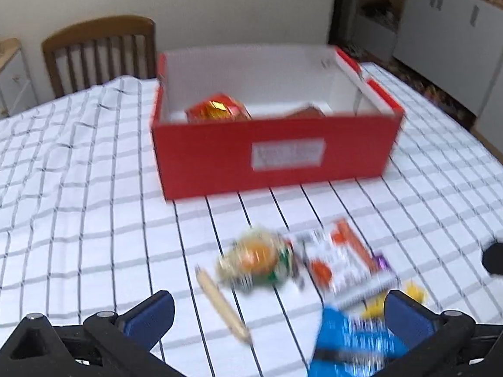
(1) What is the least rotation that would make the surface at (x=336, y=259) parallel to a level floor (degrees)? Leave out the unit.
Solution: 10
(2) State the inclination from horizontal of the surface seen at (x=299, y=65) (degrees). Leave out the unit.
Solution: 84
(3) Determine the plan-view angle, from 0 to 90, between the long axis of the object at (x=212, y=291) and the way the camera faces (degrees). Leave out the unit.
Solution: 35
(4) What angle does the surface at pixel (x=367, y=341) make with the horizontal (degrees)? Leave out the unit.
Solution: 17
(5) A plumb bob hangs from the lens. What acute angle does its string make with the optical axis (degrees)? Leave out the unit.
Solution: 46
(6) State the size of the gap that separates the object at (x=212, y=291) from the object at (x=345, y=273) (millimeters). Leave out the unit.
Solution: 70
